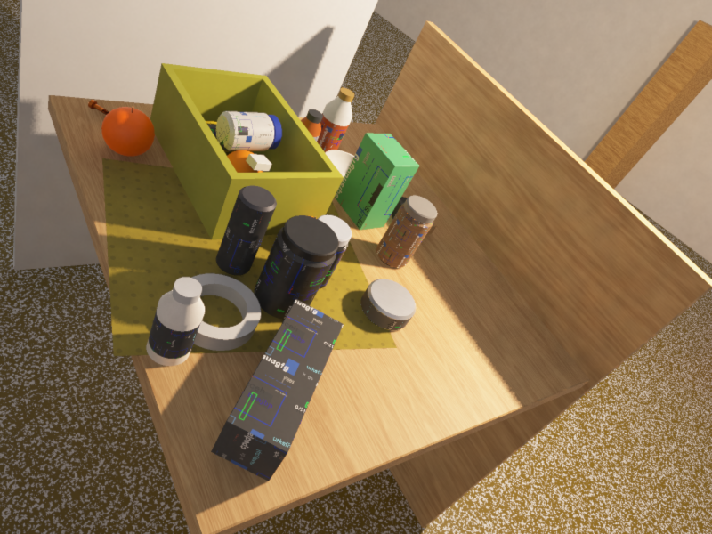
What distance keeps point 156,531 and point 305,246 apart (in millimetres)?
793

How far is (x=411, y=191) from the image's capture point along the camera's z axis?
1.210m

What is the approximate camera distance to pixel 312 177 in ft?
2.827

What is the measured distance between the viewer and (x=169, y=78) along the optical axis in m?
0.900

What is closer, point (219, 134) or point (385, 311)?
point (385, 311)

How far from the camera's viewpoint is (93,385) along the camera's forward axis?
1.299 m

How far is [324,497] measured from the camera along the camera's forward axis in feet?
4.398

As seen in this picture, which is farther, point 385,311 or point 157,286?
point 385,311

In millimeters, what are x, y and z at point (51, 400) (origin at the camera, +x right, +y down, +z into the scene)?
(-682, 300, 1235)

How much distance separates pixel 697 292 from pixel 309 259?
599mm

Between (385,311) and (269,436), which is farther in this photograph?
(385,311)

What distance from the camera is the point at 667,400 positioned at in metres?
2.235

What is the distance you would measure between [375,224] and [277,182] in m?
0.267

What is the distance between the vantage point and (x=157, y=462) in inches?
48.69

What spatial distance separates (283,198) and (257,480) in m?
0.425

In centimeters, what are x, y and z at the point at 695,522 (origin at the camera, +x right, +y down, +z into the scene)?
(111.0, 83.6, 180.4)

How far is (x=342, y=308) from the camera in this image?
85.9 cm

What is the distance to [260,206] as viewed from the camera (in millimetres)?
734

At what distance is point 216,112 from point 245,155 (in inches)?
7.06

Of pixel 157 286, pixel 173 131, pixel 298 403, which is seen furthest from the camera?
pixel 173 131

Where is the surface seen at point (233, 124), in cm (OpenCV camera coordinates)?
(-19.8, -23.1, 89.1)

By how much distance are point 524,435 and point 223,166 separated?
791mm

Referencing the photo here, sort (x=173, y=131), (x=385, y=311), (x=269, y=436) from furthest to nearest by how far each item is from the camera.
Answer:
(x=173, y=131) > (x=385, y=311) > (x=269, y=436)
